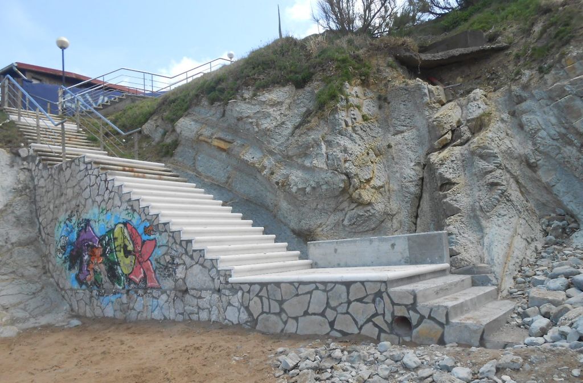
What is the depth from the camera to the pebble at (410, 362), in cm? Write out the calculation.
Opposite edges: (405, 353), (418, 367)
Actual span parallel to the image plane ≈ 16.8 cm
Apparent span = √((418 − 405)² + (367 − 353)²) = 19 px
Focal length ≈ 460 px
Distance from the camera = focal length × actual span ÷ apparent span = 460 × 16.8 ÷ 19 = 406.7 cm
